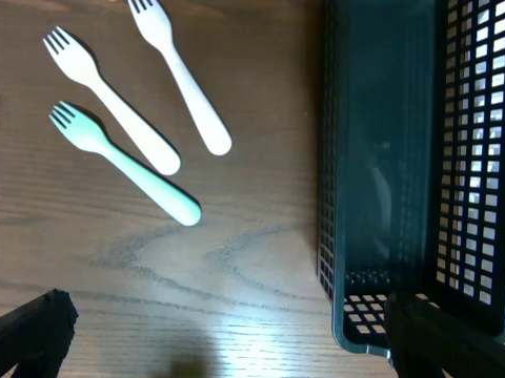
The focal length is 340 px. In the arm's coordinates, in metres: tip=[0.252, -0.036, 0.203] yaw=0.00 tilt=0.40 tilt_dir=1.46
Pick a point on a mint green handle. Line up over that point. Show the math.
Mint green handle: pixel (182, 208)
Where the gripper would land: (213, 211)
Error right in the image ≈ -0.027 m
Error up in the image ≈ 0.004 m
Image right, in the arm's axes = (cos(yaw), sin(yaw)) = (cos(0.00), sin(0.00)) = (1.000, 0.000)
Image up, in the arm's axes = (-sin(yaw), cos(yaw)) = (0.000, 1.000)
Move = error right × image right + error up × image up = -0.027 × (1.000, 0.000) + 0.004 × (0.000, 1.000) = (-0.027, 0.004) m
Target = tip + move = (0.252, -0.036) + (-0.027, 0.004) = (0.225, -0.032) m
Distance to move = √((-0.027)² + 0.004²) = 0.027 m
Lined up before the move (within 0.02 m)? 0.027 ≥ 0.02, so no
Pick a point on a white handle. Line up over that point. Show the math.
White handle: pixel (149, 141)
Where the gripper would land: (213, 211)
Error right in the image ≈ -0.056 m
Error up in the image ≈ 0.063 m
Image right, in the arm's axes = (cos(yaw), sin(yaw)) = (cos(0.00), sin(0.00)) = (1.000, 0.000)
Image up, in the arm's axes = (-sin(yaw), cos(yaw)) = (0.000, 1.000)
Move = error right × image right + error up × image up = -0.056 × (1.000, 0.000) + 0.063 × (0.000, 1.000) = (-0.056, 0.063) m
Target = tip + move = (0.252, -0.036) + (-0.056, 0.063) = (0.196, 0.027) m
Distance to move = √((-0.056)² + 0.063²) = 0.084 m
Lined up before the move (within 0.02 m)? 0.084 ≥ 0.02, so no
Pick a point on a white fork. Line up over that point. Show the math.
White fork: pixel (74, 61)
Where the gripper would land: (213, 211)
Error right in the image ≈ -0.120 m
Error up in the image ≈ 0.129 m
Image right, in the arm's axes = (cos(yaw), sin(yaw)) = (cos(0.00), sin(0.00)) = (1.000, 0.000)
Image up, in the arm's axes = (-sin(yaw), cos(yaw)) = (0.000, 1.000)
Move = error right × image right + error up × image up = -0.120 × (1.000, 0.000) + 0.129 × (0.000, 1.000) = (-0.120, 0.129) m
Target = tip + move = (0.252, -0.036) + (-0.120, 0.129) = (0.132, 0.093) m
Distance to move = √((-0.120)² + 0.129²) = 0.176 m
Lined up before the move (within 0.02 m)? 0.176 ≥ 0.02, so no
